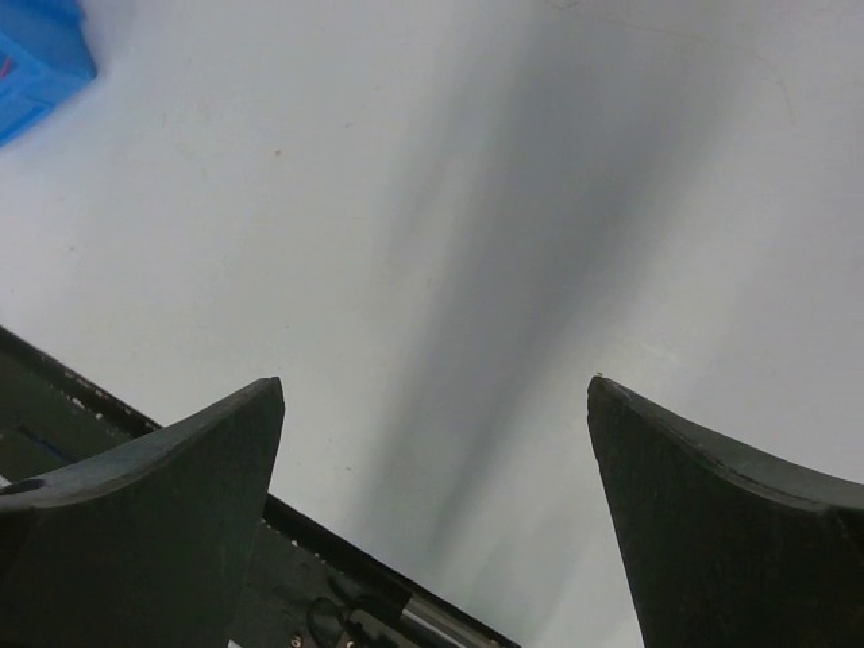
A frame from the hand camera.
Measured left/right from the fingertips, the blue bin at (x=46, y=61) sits 27 cm left.
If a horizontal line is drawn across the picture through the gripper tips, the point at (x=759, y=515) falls below it.
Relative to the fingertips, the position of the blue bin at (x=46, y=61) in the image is higher.
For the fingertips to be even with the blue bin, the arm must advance 29 cm.
